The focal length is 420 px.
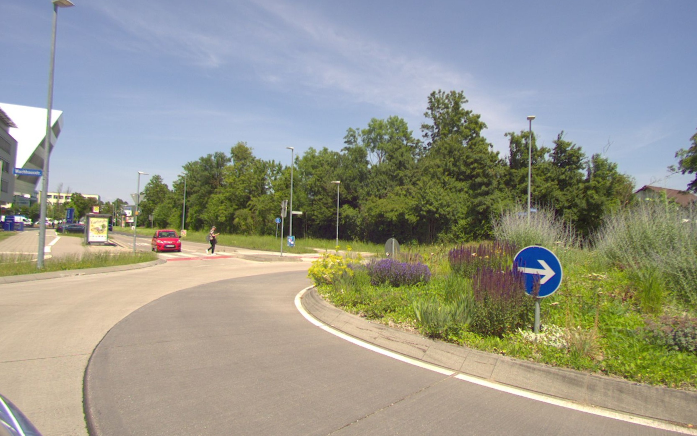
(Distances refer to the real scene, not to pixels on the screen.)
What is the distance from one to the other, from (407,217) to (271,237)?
92.0 feet

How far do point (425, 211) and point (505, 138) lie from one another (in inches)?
385

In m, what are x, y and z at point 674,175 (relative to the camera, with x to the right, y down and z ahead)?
(28.97, -3.70, 37.55)

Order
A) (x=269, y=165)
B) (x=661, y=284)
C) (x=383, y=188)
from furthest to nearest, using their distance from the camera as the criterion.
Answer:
(x=269, y=165)
(x=383, y=188)
(x=661, y=284)

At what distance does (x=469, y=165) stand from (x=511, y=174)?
4.30m

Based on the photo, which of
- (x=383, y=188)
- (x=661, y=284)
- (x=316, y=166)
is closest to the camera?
(x=661, y=284)

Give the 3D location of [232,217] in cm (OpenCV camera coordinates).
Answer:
(-1904, -13, 6875)

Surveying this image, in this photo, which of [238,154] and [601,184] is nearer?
[601,184]

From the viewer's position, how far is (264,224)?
63140 mm

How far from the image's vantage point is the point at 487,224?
35542 mm

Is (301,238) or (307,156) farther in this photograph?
(307,156)

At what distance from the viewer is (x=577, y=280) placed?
192 inches

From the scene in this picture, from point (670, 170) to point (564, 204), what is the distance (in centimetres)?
1223

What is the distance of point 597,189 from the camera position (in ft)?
106

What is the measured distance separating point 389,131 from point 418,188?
1759 cm

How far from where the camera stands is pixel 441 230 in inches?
1458

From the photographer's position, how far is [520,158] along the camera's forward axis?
37155 millimetres

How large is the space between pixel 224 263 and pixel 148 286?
1063 centimetres

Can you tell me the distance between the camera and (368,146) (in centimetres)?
5790

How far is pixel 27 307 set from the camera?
822cm

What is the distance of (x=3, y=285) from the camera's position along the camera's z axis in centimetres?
1128

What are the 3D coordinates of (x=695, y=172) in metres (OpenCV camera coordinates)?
(29.57, -3.78, 36.06)

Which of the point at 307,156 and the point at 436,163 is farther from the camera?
the point at 307,156
